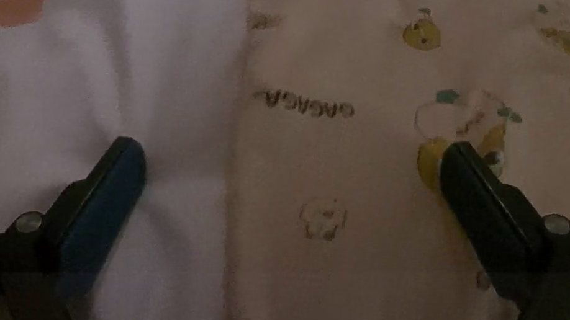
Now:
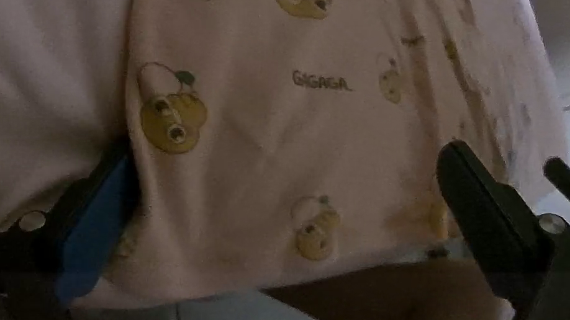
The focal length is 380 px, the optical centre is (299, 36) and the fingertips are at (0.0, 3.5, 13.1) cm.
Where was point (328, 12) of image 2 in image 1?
[504, 160]
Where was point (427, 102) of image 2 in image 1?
out of view
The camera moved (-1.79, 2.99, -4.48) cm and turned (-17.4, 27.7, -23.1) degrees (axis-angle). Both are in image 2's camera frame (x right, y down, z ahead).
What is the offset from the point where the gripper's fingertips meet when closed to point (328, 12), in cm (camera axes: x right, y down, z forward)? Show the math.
In image 1: (504, 160)
Lens distortion: too large to triangulate
Depth by eye ≈ 19.5 cm
Right of the camera = (x - centre x) * depth / focal length = (328 - 299) * 19.5 / 380 = 1.5 cm
Down from the camera = (y - centre y) * depth / focal length = (12 - 36) * 19.5 / 380 = -1.2 cm
From the fingertips = (right, down, depth) - fingertips = (1.5, -1.2, 19.5) - (0.0, 3.5, 13.1) = (1.5, -4.7, 6.4) cm
Would closing now pinch that exact spot? no
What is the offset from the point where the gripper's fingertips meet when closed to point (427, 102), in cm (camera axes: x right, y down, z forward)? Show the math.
In image 1: out of view, so can't triangulate
Depth by eye ≈ 23.6 cm
Right of the camera ≈ 8.4 cm
Down from the camera ≈ 4.3 cm
From the fingertips = (right, down, depth) - fingertips = (8.4, 4.3, 23.6) - (0.0, 3.5, 13.1) = (8.4, 0.8, 10.5) cm
Would closing now pinch that exact spot? no
